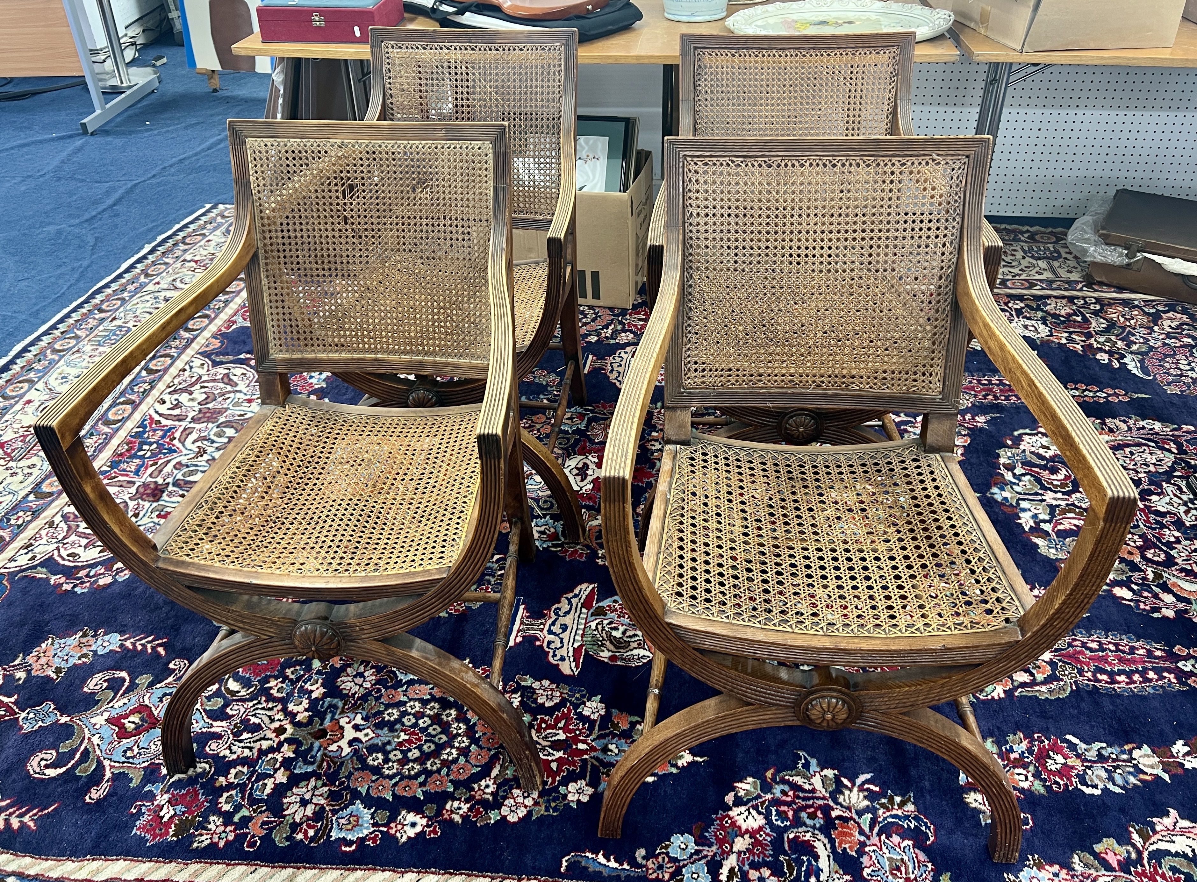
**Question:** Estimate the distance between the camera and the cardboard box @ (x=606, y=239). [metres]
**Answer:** 2.77 m

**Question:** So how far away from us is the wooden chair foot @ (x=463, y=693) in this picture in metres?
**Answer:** 1.62 m

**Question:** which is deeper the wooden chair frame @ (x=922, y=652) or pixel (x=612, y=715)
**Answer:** pixel (x=612, y=715)

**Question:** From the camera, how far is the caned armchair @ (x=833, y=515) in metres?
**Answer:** 1.62 m

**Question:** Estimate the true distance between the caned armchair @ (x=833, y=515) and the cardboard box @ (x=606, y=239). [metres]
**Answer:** 1.32 m

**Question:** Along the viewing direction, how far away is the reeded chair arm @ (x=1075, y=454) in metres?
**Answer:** 1.35 m

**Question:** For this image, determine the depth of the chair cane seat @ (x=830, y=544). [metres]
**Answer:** 1.56 m

